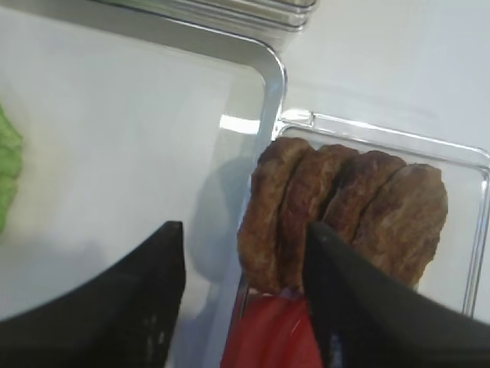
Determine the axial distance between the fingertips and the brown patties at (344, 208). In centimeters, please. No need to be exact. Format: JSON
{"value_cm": 7}

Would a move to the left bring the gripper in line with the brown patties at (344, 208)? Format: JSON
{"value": false}

